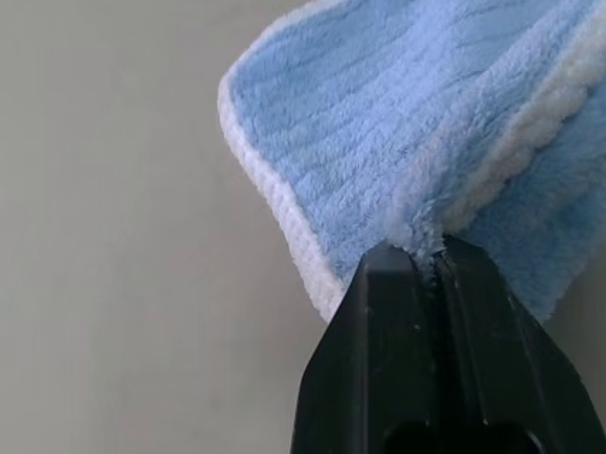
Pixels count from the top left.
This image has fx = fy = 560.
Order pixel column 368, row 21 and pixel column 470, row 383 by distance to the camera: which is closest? pixel column 470, row 383
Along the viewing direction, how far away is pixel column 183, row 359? ~14.3 cm
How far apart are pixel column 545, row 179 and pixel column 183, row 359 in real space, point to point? ~9.5 cm
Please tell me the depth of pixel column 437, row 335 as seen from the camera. ~7.3 cm
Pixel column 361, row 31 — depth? ~14.2 cm
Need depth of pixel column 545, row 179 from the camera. ~10.0 cm
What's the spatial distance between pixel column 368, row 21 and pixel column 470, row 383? ~10.9 cm
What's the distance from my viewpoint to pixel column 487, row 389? ~5.9 cm
